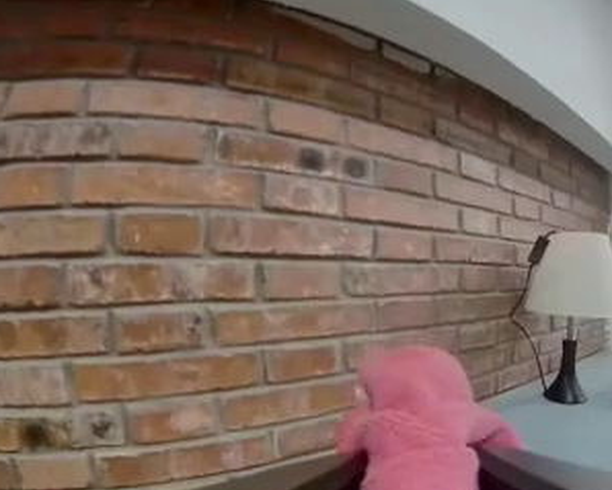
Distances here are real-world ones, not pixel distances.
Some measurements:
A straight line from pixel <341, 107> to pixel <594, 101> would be 68.5 cm long.
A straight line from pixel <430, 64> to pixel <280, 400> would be 64.3 cm long.
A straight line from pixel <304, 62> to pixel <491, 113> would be 41.9 cm long.
